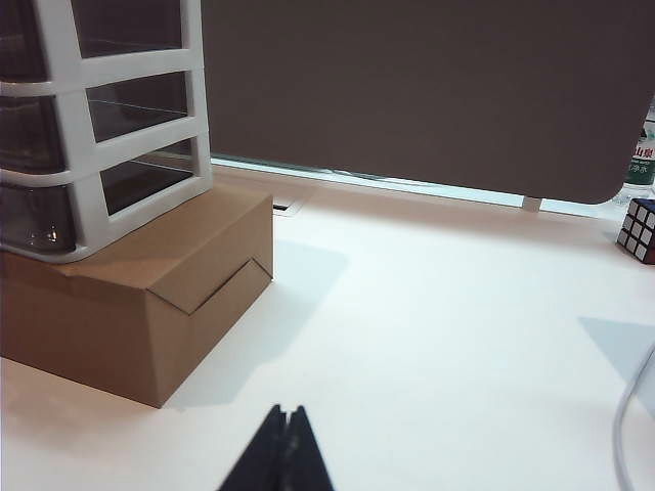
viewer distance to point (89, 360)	306 mm
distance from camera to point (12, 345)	328 mm
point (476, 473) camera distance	276 mm
